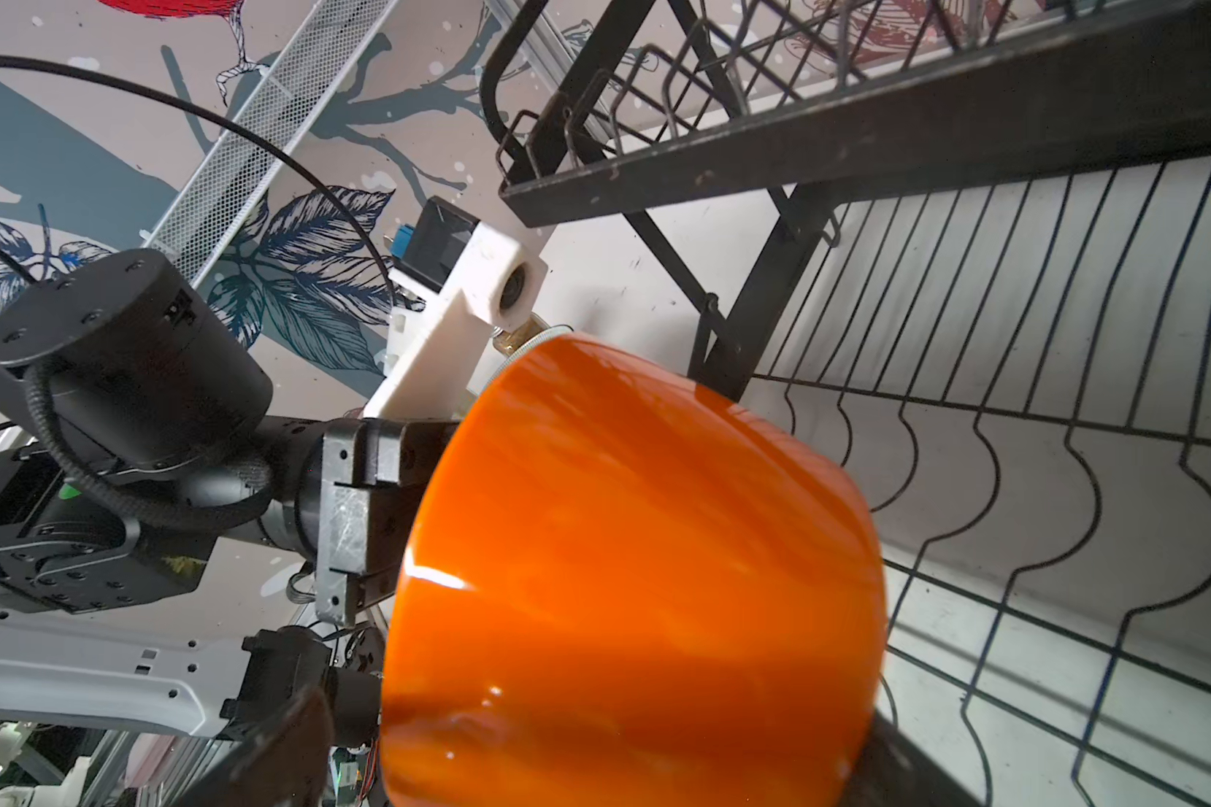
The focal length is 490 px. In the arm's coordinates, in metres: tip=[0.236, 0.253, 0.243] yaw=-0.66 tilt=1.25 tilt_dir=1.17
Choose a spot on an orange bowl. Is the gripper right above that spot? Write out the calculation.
Orange bowl: pixel (639, 624)
Where the gripper would land: (570, 712)
Gap right in the image ≈ 0.029 m
Gap up in the image ≈ 0.003 m
Image right, in the arm's axes = (cos(yaw), sin(yaw)) = (cos(-0.66), sin(-0.66)) = (0.790, -0.613)
Image up, in the arm's axes = (-sin(yaw), cos(yaw)) = (0.613, 0.790)
Move = gap right * image right + gap up * image up = 0.029 * (0.790, -0.613) + 0.003 * (0.613, 0.790) = (0.025, -0.015) m
Goal = tip + move = (0.236, 0.253) + (0.025, -0.015) = (0.261, 0.238) m
Length of the move = sqrt(0.025^2 + (-0.015)^2) = 0.029 m
Lined up (within 0.02 m)? 0.029 >= 0.02, so no
